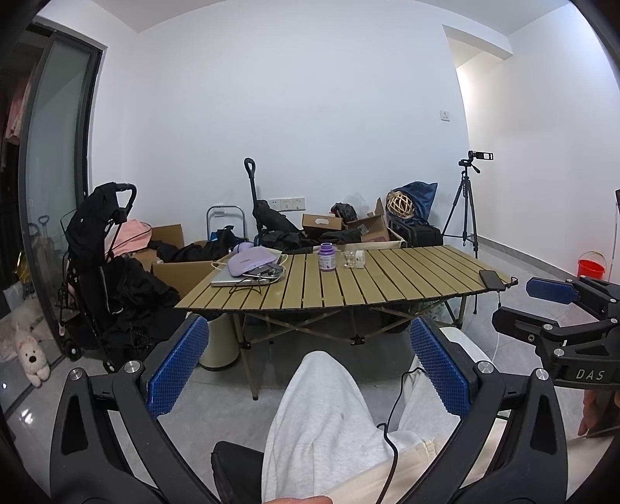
### Okay, the lilac pouch versus the spot at pixel column 388, row 286: which one's closer to the camera? Use a full sentence.
Of the two, the lilac pouch and the spot at pixel column 388, row 286, the one nearest the camera is the spot at pixel column 388, row 286.

### please estimate depth for the spot at pixel column 325, row 94
Round it. Use a full sentence.
By my estimate, the spot at pixel column 325, row 94 is 53 inches from the camera.

### Between the spot at pixel column 132, row 112 and the slatted folding table @ column 388, row 283, what's the distance? Round it. Use a full sentence.
The actual distance between the spot at pixel column 132, row 112 and the slatted folding table @ column 388, row 283 is close to 88 inches.

### Give the pixel coordinates of a purple-lidded bottle.
column 326, row 257

### Where along the depth axis is the spot at pixel column 336, row 233, counting from the camera? Round it. Use a full sentence.
The z-distance from the camera to the spot at pixel column 336, row 233 is 47 inches.

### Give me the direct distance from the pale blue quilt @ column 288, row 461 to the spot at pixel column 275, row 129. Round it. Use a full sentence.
I can't answer that: there isn't a pale blue quilt in the photo.

